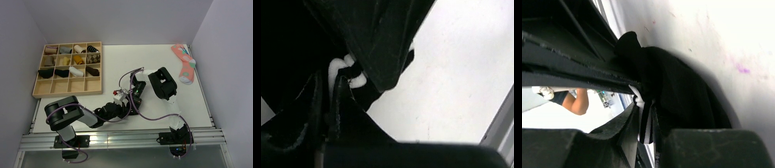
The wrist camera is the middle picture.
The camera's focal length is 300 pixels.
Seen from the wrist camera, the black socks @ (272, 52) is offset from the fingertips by 0.030 meters left.
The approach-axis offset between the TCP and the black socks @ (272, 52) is 0.012 meters.
